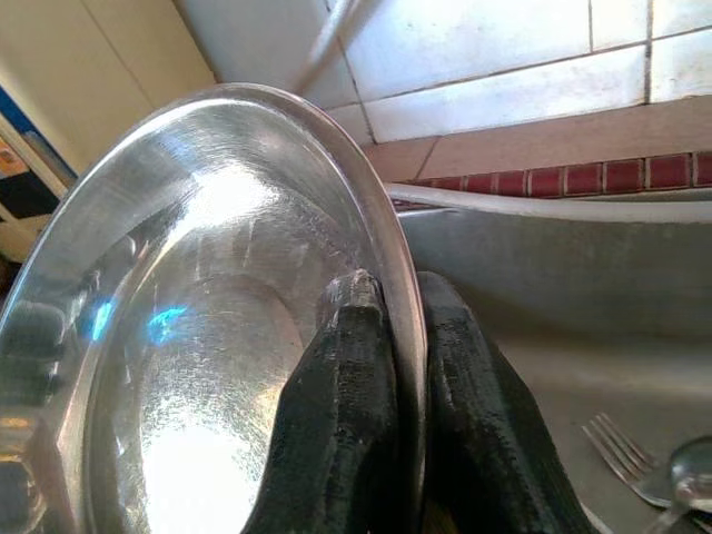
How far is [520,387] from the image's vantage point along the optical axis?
6.2 centimetres

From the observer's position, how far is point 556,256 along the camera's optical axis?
0.266 metres

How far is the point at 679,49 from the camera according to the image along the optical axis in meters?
0.258

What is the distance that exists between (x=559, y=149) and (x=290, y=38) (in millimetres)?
215

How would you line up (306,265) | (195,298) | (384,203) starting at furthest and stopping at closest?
(195,298) → (306,265) → (384,203)

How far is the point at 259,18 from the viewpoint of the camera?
0.340 metres

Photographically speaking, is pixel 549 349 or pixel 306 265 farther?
pixel 549 349

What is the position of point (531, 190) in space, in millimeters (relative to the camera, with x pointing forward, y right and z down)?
(262, 105, -41)

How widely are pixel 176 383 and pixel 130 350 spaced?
0.105ft

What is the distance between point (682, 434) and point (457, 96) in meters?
0.266

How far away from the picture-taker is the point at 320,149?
9.6 centimetres

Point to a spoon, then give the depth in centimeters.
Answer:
(688,482), 24.6 centimeters

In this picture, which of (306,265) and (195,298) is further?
(195,298)

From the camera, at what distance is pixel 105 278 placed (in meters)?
0.170

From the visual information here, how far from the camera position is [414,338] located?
72 mm

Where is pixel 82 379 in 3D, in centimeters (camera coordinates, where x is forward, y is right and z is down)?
(16.8, -10.4, 4.6)

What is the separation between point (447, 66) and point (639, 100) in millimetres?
127

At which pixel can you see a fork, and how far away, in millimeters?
(622, 456), 270 millimeters

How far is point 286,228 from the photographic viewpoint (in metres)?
0.132
